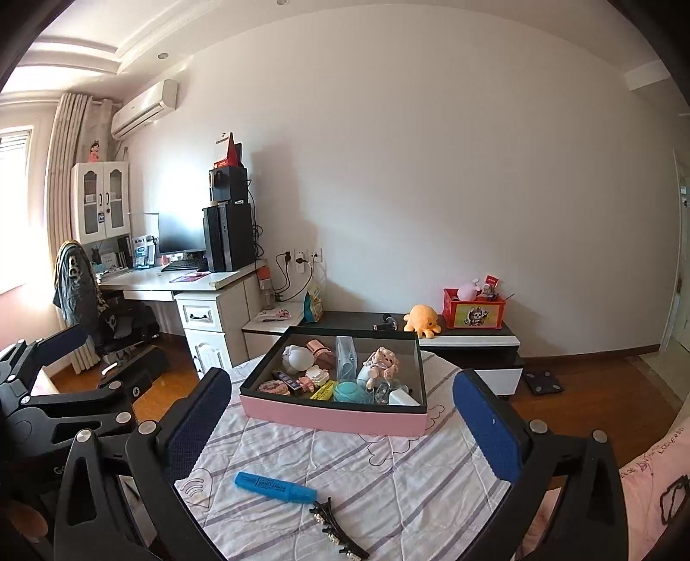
Q: Tell me the distance from the viewpoint to pixel (529, 163).
A: 1.14 meters
Q: Find the distance between pixel (207, 234) and the camera.
A: 1.27 meters
Q: farther from camera: pixel (181, 123) or pixel (459, 337)?
A: Pixel (181, 123)
